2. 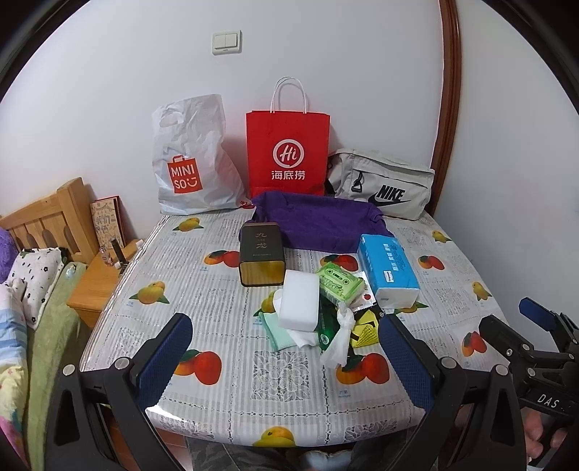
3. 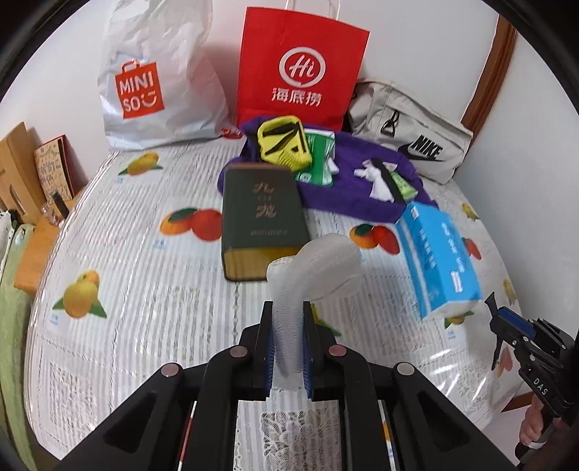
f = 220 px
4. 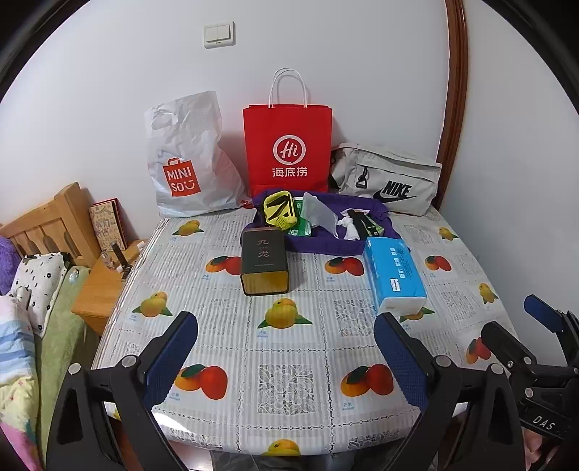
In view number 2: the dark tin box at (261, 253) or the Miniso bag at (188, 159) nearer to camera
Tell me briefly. It's the dark tin box.
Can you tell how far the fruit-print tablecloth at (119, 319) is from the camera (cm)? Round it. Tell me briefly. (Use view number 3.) 17 cm.
